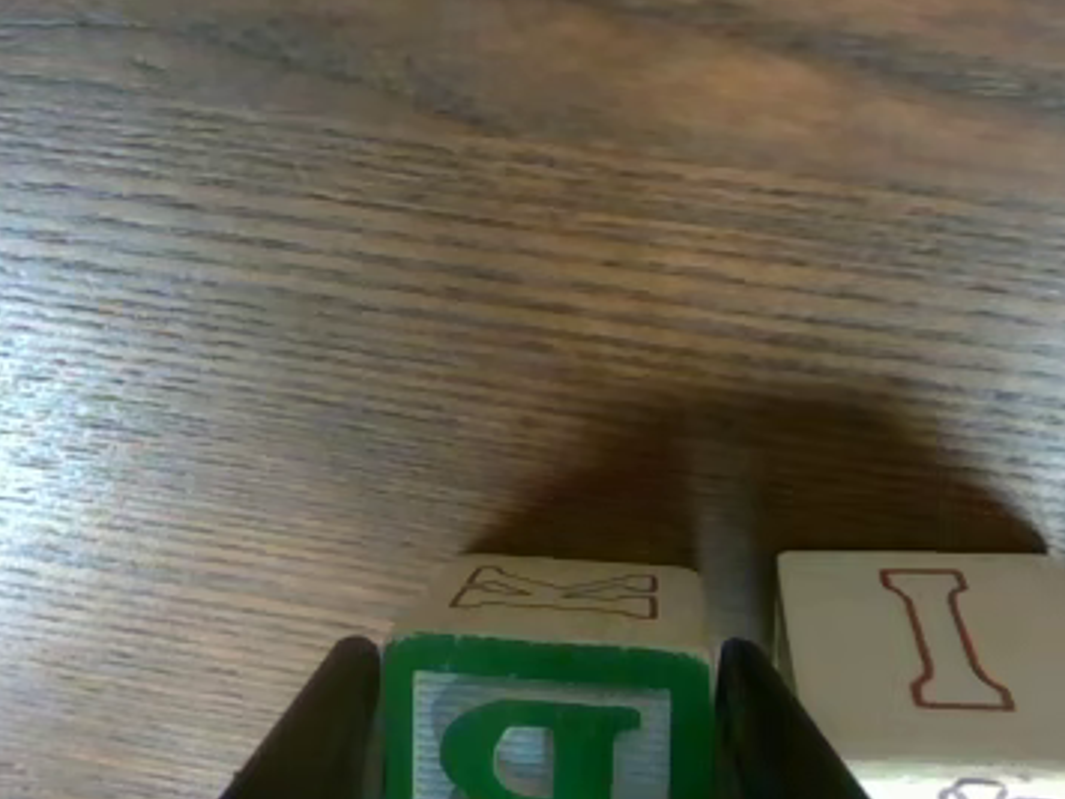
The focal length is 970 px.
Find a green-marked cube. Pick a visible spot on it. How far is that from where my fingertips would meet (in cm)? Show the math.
Where the fingertips would meet: pixel (542, 694), depth ≈ 9.5 cm
Green-marked cube: pixel (548, 671), depth ≈ 8.2 cm
Forward = object depth - fingertip depth = 8.2 - 9.5 = -1.3 cm
Right of the fingertips ≈ 0.1 cm
Down from the fingertips ≈ -0.7 cm
Distance = sqrt(forward^2 + right^2 + down^2) = sqrt((-1.3)^2 + 0.1^2 + (-0.7)^2) = 1.5 cm
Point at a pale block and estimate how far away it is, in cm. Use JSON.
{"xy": [955, 674], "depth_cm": 9.0}
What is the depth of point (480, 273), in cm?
10.0
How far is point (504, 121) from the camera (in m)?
0.093
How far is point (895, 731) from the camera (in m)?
0.084
